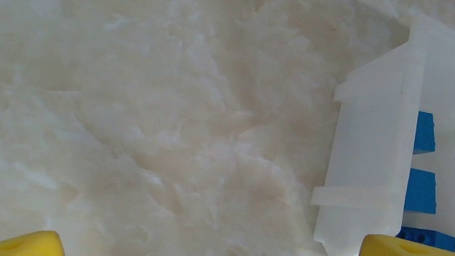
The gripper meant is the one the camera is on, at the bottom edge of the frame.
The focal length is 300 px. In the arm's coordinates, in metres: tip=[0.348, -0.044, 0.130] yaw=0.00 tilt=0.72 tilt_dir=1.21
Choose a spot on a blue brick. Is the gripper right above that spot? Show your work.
Blue brick: at (424, 142)
Spot straight below the gripper: (159, 222)
Error right in the picture ≈ 0.199 m
Error up in the picture ≈ 0.060 m
Picture right, in the arm's axes = (cos(yaw), sin(yaw)) = (cos(0.00), sin(0.00)) = (1.000, 0.000)
Picture up, in the arm's axes = (-sin(yaw), cos(yaw)) = (0.000, 1.000)
Move = error right × picture right + error up × picture up = 0.199 × (1.000, 0.000) + 0.060 × (0.000, 1.000) = (0.199, 0.060) m
New position = tip + move = (0.348, -0.044) + (0.199, 0.060) = (0.547, 0.016) m
Distance to move = √(0.199² + 0.060²) = 0.208 m
Lined up (within 0.02 m)? 0.208 ≥ 0.02, so no
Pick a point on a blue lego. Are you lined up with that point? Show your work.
Blue lego: at (421, 186)
Spot straight below the gripper: (159, 222)
Error right in the picture ≈ 0.191 m
Error up in the picture ≈ 0.026 m
Picture right, in the arm's axes = (cos(yaw), sin(yaw)) = (cos(0.00), sin(0.00)) = (1.000, 0.000)
Picture up, in the arm's axes = (-sin(yaw), cos(yaw)) = (0.000, 1.000)
Move = error right × picture right + error up × picture up = 0.191 × (1.000, 0.000) + 0.026 × (0.000, 1.000) = (0.191, 0.026) m
New position = tip + move = (0.348, -0.044) + (0.191, 0.026) = (0.539, -0.018) m
Distance to move = √(0.191² + 0.026²) = 0.193 m
Lined up (within 0.02 m)? 0.193 ≥ 0.02, so no
